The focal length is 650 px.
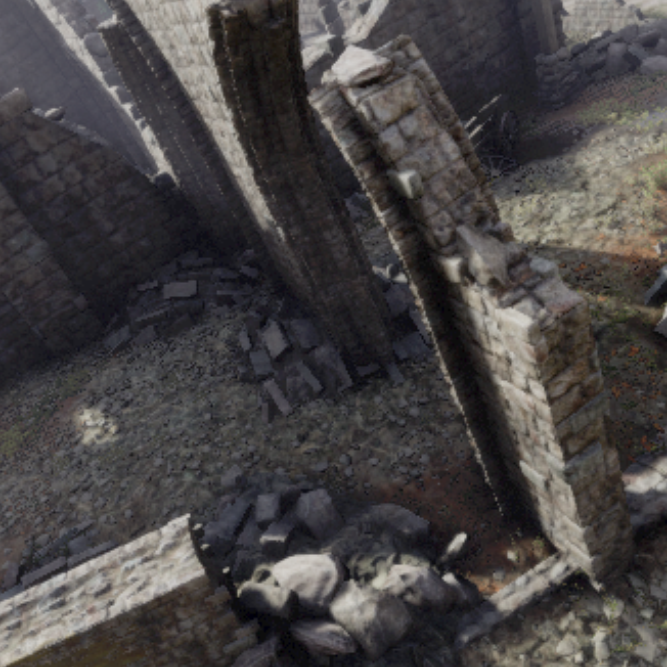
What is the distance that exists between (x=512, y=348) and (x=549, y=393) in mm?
509

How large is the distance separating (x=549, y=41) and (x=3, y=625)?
1605 centimetres

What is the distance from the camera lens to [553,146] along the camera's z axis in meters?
14.8

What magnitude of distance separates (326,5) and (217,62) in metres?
15.1

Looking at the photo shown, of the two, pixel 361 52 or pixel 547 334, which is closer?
pixel 547 334

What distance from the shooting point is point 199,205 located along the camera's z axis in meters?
14.3

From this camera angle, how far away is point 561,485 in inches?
254

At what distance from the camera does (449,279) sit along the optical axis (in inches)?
229

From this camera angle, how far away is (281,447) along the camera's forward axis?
32.2 feet

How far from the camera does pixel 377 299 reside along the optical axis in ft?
32.7

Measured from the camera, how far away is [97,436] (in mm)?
11228

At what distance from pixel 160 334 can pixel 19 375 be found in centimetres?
360

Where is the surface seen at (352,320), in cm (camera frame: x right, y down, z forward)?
(27, -18, 985)

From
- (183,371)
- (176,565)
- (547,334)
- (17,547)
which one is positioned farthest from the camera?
(183,371)

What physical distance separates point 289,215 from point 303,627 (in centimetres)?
515

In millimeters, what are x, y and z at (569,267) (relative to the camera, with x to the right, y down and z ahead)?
(3839, -1054, 10988)

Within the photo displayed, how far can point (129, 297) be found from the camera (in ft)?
49.2

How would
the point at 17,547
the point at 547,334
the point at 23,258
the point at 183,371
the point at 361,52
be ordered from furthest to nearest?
the point at 23,258, the point at 183,371, the point at 17,547, the point at 361,52, the point at 547,334

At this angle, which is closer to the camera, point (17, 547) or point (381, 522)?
point (381, 522)

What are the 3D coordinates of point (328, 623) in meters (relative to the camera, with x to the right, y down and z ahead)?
(-0.06, 3.21, 7.06)

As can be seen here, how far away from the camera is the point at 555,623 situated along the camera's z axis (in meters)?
7.17

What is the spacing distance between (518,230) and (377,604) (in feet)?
25.5

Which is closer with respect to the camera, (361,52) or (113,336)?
(361,52)
